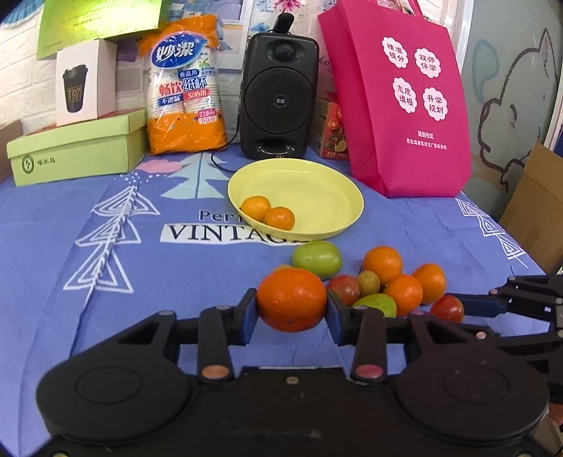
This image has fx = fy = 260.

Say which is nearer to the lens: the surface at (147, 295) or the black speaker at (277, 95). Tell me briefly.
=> The surface at (147, 295), by the look of it.
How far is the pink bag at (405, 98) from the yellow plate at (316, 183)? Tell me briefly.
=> Around 24.7 centimeters, point to point.
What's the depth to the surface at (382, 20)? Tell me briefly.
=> Close to 39.0 centimeters.
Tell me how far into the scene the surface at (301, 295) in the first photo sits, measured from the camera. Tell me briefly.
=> Depth: 12.8 centimeters.
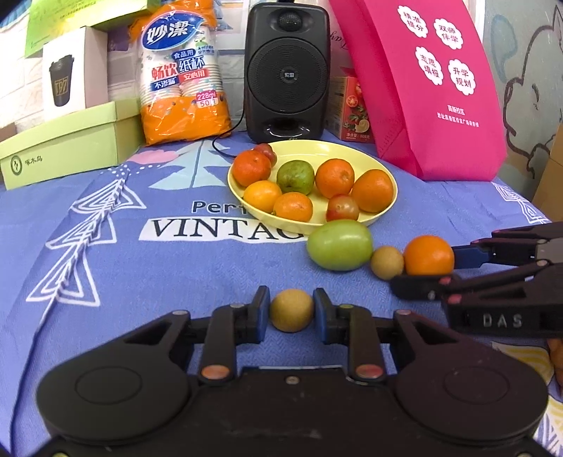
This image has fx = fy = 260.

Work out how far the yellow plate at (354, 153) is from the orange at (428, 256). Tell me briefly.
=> roughly 21.4 centimeters
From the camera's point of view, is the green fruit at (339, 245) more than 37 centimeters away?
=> no
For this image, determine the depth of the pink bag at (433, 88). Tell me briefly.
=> Roughly 33.3 centimeters from the viewpoint.
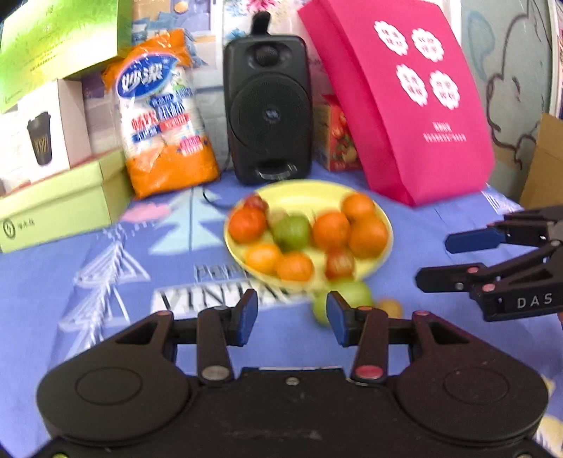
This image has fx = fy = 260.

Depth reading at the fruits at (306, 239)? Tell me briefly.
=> Approximately 27.7 centimeters.
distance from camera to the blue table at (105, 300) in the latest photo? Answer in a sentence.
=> The depth is 21.8 centimeters.
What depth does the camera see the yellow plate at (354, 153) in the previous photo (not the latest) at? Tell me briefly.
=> Roughly 34.8 centimeters from the viewpoint.
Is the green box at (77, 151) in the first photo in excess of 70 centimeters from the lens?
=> no
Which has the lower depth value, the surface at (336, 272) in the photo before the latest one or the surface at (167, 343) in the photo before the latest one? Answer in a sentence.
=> I'd say the surface at (167, 343) in the photo before the latest one.
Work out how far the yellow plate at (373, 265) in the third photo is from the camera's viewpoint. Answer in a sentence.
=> The depth is 25.1 centimeters.
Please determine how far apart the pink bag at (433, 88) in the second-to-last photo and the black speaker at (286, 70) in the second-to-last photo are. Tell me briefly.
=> About 23.6 centimeters.
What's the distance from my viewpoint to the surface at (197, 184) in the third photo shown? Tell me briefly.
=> About 42.8 centimeters from the camera.
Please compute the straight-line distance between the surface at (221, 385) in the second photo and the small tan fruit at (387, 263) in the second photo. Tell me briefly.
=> About 15.8 centimeters.
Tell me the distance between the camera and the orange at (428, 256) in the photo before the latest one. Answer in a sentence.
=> I'd estimate 17.6 centimeters.
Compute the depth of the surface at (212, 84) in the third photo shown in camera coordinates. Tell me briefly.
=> 42.8 centimeters or so.
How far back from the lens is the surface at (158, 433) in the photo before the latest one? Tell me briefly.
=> About 3.7 centimeters from the camera.
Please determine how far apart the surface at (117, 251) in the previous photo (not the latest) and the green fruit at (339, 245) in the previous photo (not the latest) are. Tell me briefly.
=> Best guess: 18.3 centimeters.
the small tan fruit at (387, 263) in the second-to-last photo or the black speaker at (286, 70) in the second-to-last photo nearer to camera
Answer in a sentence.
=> The small tan fruit is closer.
